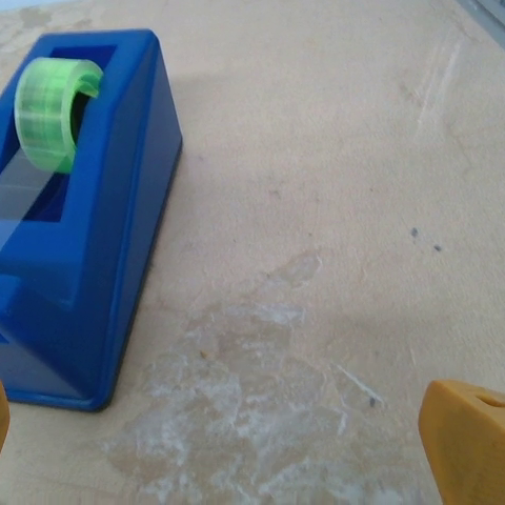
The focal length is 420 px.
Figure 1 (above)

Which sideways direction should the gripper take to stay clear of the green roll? Right
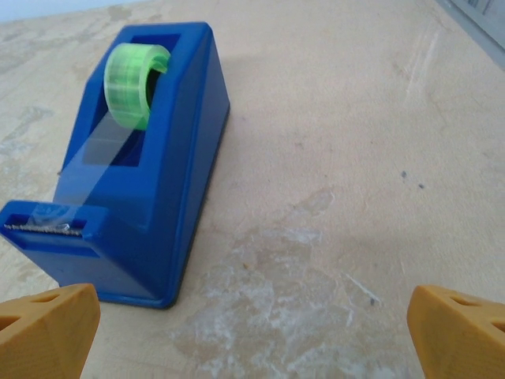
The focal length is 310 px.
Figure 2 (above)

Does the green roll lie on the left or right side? Left
